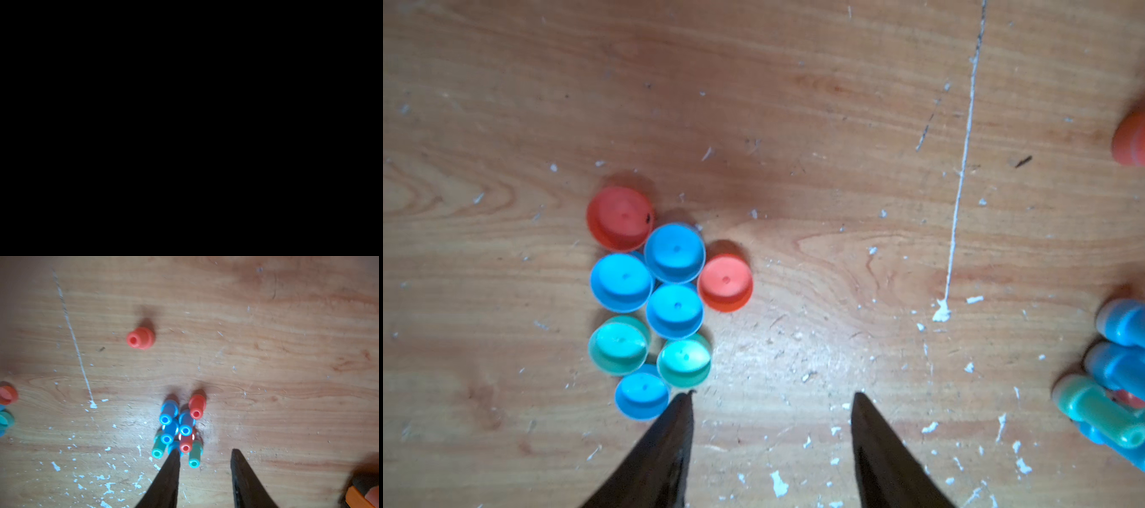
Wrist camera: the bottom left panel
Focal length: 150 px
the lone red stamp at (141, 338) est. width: 0.035 meters
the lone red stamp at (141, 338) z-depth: 0.168 meters
